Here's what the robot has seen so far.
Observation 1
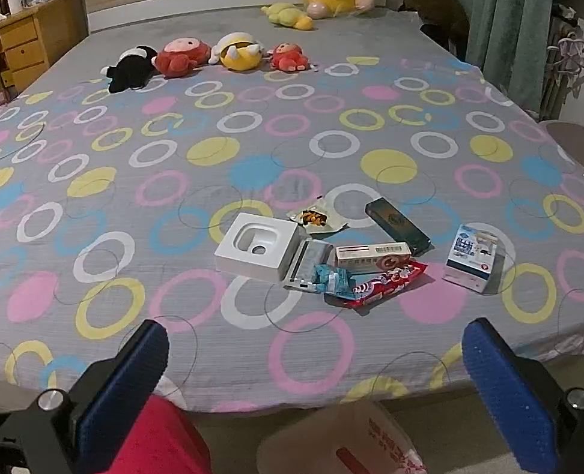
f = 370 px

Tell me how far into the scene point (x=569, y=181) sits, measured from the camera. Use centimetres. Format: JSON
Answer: {"result_cm": 62.9}
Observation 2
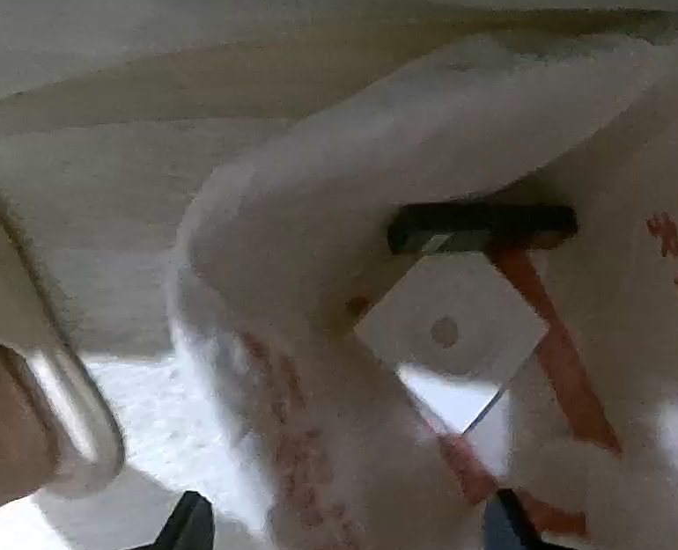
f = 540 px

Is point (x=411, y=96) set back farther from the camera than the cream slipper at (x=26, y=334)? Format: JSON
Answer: {"result": false}
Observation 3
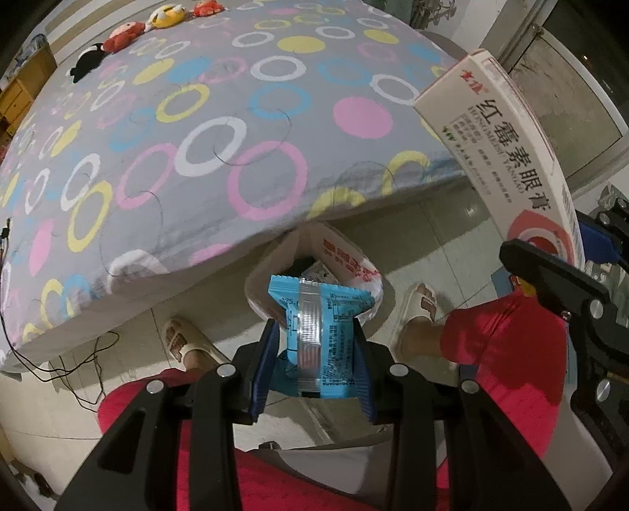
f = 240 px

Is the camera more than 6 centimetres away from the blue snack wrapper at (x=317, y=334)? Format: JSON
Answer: {"result": true}
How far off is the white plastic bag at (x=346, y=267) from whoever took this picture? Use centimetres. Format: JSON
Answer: {"result_cm": 58.2}
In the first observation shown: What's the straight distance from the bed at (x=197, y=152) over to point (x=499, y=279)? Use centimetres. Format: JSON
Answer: {"result_cm": 61.4}
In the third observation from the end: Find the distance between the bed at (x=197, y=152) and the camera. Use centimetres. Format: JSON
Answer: {"result_cm": 74.0}
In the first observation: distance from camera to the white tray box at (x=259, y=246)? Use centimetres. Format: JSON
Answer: {"result_cm": 53.2}
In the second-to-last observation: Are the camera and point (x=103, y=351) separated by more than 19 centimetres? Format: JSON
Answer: {"result": true}
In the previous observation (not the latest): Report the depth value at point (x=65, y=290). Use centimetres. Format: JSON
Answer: {"result_cm": 37.8}
